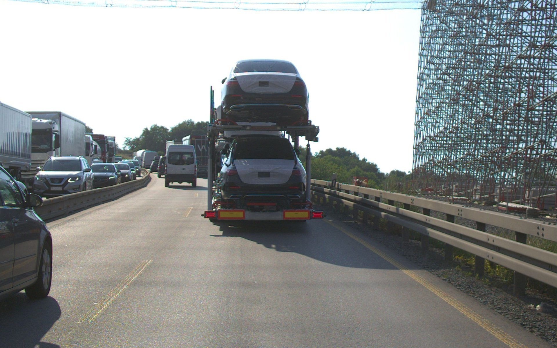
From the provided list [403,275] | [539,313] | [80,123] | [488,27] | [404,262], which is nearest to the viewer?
[539,313]

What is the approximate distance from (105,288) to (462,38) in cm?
5324

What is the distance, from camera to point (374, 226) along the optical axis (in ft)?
78.4

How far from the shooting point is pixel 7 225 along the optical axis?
8982 mm

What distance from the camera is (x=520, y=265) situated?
34.3 feet

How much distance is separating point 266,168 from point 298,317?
35.5ft

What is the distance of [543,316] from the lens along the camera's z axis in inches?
394

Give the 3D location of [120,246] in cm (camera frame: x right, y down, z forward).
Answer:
(-273, 133, 1732)

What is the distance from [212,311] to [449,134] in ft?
191

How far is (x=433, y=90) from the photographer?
77704mm

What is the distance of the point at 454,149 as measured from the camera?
208 feet

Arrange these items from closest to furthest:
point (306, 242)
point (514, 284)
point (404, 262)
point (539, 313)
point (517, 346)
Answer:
point (517, 346) → point (539, 313) → point (514, 284) → point (404, 262) → point (306, 242)

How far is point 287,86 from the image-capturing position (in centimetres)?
2044

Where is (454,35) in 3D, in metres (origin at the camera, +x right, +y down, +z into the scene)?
(11.98, -9.03, 67.11)

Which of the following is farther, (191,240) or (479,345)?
(191,240)

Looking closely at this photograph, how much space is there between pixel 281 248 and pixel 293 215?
10.2 feet

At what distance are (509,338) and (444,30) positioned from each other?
68.4 metres

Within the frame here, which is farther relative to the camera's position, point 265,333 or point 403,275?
point 403,275

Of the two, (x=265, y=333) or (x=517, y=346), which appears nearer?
(x=517, y=346)

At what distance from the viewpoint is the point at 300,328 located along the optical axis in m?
9.16

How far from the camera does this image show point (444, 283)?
12.6m

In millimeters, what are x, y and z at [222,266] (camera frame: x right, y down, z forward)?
(-791, 1397, 14517)

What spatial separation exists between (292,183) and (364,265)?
5878mm
